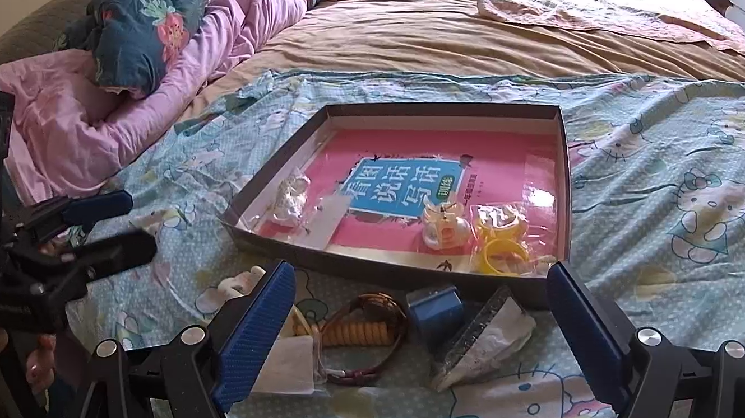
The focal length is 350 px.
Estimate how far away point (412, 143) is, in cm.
40.5
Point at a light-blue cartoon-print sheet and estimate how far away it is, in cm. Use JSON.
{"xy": [704, 225], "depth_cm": 22.3}
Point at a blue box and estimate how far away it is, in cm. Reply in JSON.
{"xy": [437, 309], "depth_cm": 19.6}
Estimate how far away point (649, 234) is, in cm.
24.0
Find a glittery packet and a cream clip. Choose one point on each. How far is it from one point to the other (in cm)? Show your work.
Glittery packet: at (482, 342), depth ≈ 18.3 cm
Cream clip: at (444, 227), depth ≈ 26.5 cm
Offset across the image ≈ 6.1 cm
Depth offset = 26.5 − 18.3 = 8.2 cm
Straight-line distance = √(offset across the image² + depth offset²) = √(6.1² + 8.2²) = 10.2 cm
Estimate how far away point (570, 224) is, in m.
0.23
